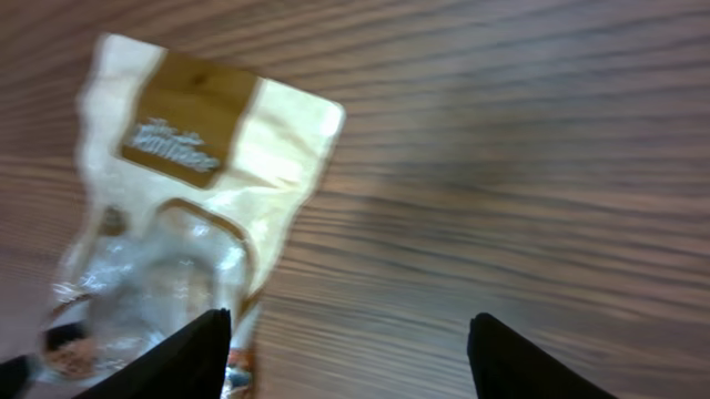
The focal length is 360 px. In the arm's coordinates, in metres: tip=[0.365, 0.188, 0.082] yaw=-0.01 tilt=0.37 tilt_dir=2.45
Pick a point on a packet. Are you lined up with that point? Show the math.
Packet: at (205, 144)
Where the gripper would land: (404, 235)
Gap right in the picture ≈ -0.106 m
Gap up in the picture ≈ 0.042 m
Picture right, in the arm's axes = (cos(yaw), sin(yaw)) = (cos(-0.01), sin(-0.01)) = (1.000, -0.010)
Picture up, in the arm's axes = (-sin(yaw), cos(yaw)) = (0.010, 1.000)
Move = gap right × picture right + gap up × picture up = -0.106 × (1.000, -0.010) + 0.042 × (0.010, 1.000) = (-0.106, 0.043) m
Goal = tip + move = (0.365, 0.188) + (-0.106, 0.043) = (0.259, 0.231) m
Distance to move = √((-0.106)² + 0.043²) = 0.114 m
Lined up (within 0.02 m)? 0.114 ≥ 0.02, so no
